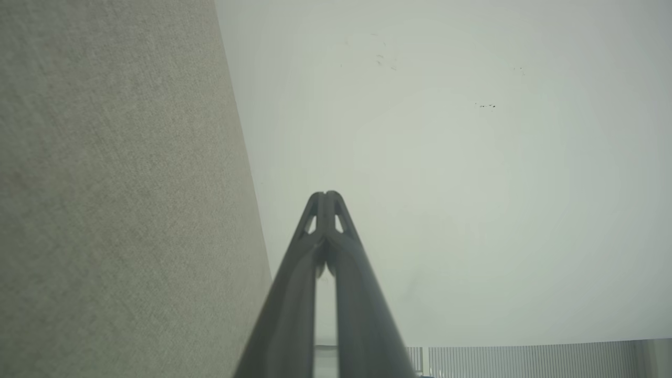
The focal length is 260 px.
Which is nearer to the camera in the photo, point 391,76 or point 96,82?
point 96,82

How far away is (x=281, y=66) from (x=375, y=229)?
0.510 meters

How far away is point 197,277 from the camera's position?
252 mm

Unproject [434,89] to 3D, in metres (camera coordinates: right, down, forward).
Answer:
(0.219, -0.198, 0.557)

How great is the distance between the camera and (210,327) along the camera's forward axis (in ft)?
0.896

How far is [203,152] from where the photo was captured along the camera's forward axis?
0.267 meters

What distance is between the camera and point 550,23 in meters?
0.466

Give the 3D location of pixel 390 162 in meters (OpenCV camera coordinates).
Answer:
(0.145, -0.045, 0.654)

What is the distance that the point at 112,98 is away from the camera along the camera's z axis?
15.8 centimetres

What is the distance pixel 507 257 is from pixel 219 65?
34.71 inches

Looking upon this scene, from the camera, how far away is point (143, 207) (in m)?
0.183

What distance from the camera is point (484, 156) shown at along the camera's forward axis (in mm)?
617

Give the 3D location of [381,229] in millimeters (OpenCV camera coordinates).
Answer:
(144, 146, 768)

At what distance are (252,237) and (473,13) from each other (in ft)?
1.845

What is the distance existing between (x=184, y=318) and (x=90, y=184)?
0.152 meters

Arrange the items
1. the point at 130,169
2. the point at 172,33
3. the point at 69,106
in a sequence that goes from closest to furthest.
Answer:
the point at 69,106
the point at 130,169
the point at 172,33

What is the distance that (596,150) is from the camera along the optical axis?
1.920ft

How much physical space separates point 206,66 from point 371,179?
0.486 meters

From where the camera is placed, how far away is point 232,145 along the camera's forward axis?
0.343m

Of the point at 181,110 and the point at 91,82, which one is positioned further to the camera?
the point at 181,110

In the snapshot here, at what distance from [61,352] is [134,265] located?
59mm

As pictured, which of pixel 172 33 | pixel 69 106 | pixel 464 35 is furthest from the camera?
pixel 464 35

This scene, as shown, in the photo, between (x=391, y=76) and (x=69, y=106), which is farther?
(x=391, y=76)
